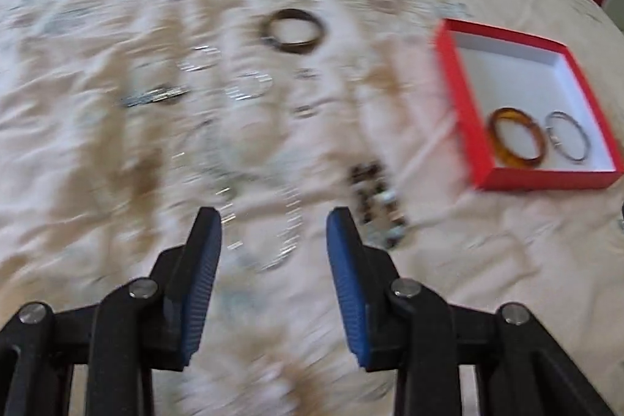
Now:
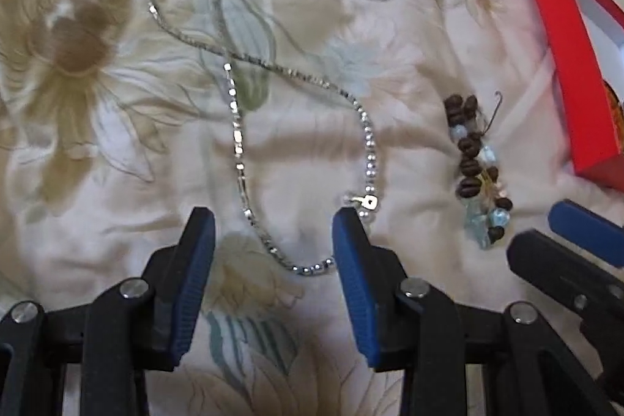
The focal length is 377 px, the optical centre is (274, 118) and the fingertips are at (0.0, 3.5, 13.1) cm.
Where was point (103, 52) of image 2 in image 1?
[155, 182]
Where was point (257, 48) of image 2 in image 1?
[236, 166]
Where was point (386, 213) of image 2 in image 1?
[305, 244]
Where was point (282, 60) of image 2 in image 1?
[249, 169]
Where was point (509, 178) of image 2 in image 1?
[408, 206]
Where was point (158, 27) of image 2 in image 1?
[182, 164]
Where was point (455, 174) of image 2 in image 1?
[358, 211]
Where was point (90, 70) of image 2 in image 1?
[150, 192]
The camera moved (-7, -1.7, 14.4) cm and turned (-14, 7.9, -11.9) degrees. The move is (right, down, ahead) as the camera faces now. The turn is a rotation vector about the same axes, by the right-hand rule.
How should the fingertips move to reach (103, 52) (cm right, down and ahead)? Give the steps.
Match in image 1: (155, 182)
Lens distortion: too large to triangulate
Depth by eye ~ 14.8 cm
Right of the camera ~ -7.4 cm
Down from the camera ~ -2.9 cm
From the fingertips = (right, down, depth) - fingertips = (-7.4, -2.9, 14.8) - (0.0, 3.5, 13.1) = (-7.4, -6.4, 1.7) cm
Between the fingers? no
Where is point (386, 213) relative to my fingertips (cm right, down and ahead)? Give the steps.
Match in image 1: (305, 244)
Lens distortion: small
Without the rotation = (305, 244) rotated by (14, -7.9, 11.9) degrees = (237, 146)
Disparity in x = 237 - 386 = -149 px
Pixels from centre = 237 - 274 = -37 px
Depth = (focal length * move right - pixels from centre * move ahead) / disparity = (377 * (-7) - (-37) * 14.4) / (-149) = (-2639 - (-532.8)) / (-149) = -2106.2 / (-149) = 14.1 cm
Right of the camera ~ 4.4 cm
Down from the camera ~ 3.8 cm
From the fingertips = (right, down, depth) - fingertips = (4.4, 3.8, 14.1) - (0.0, 3.5, 13.1) = (4.4, 0.3, 1.0) cm
Between the fingers? maybe
